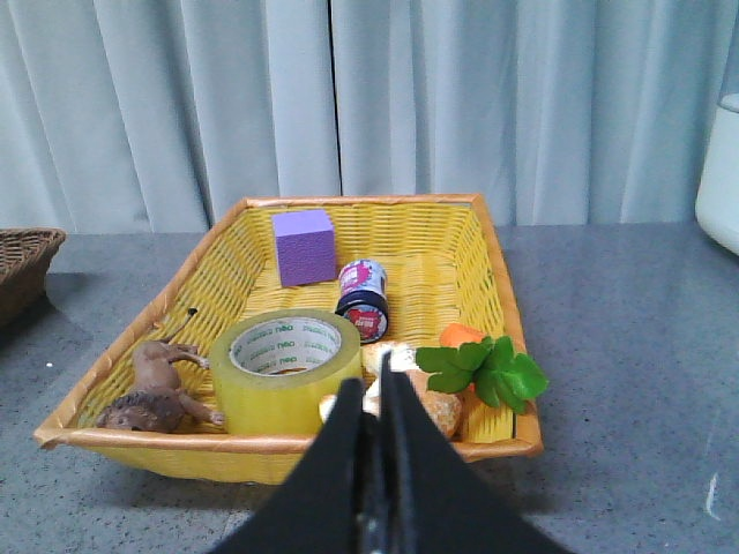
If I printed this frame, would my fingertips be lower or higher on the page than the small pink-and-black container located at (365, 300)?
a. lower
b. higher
a
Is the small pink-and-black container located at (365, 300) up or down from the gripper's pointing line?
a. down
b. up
a
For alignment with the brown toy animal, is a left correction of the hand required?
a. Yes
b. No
a
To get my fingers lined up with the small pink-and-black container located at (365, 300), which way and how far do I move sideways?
0.6 cm left
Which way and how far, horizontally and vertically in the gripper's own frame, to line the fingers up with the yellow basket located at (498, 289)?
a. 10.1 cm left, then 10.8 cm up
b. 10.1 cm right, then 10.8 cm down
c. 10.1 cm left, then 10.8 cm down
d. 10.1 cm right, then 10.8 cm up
b
